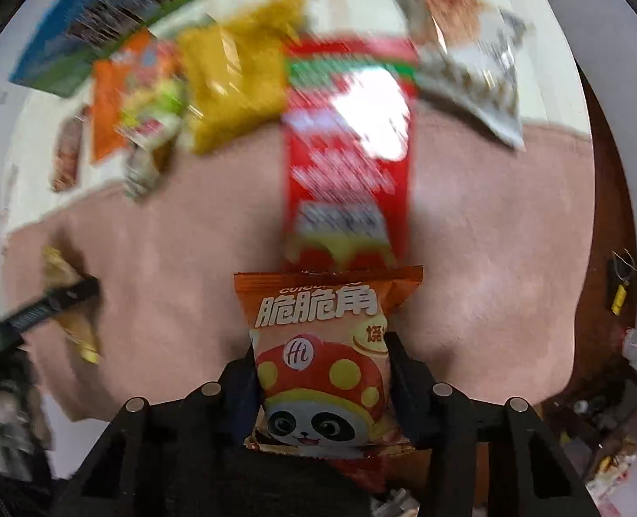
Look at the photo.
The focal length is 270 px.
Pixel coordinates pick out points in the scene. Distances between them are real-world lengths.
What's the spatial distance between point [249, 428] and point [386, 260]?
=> approx. 9.3 cm
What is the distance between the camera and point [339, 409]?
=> approx. 7.5 cm
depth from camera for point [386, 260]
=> approx. 12.4 cm
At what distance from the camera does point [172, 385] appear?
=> approx. 17.9 cm
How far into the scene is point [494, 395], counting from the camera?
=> approx. 13.1 cm
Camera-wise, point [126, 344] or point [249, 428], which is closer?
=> point [249, 428]
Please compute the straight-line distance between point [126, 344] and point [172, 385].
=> approx. 5.8 cm
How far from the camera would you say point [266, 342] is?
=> approx. 8.9 cm
